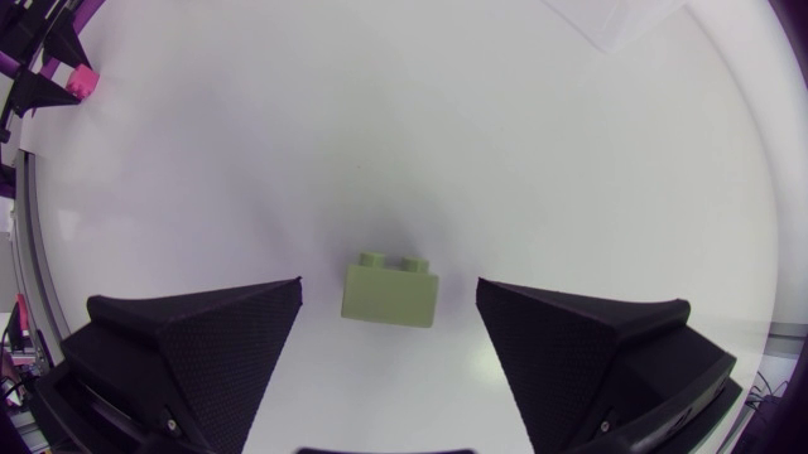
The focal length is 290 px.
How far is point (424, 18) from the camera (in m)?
0.142
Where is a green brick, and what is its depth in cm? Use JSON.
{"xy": [392, 295], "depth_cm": 9.1}
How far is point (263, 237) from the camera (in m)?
0.126
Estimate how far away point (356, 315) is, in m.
0.090
